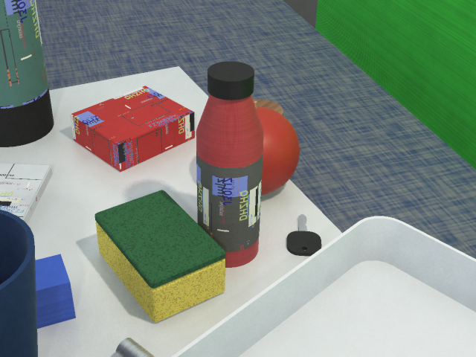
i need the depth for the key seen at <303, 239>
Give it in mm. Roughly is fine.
521 mm.

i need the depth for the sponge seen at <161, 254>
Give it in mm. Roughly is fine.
451 mm.

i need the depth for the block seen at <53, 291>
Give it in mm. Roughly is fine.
434 mm.

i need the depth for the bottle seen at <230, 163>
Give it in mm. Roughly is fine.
447 mm.

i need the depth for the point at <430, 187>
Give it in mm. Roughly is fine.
592 mm.

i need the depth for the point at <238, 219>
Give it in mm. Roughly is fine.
474 mm.

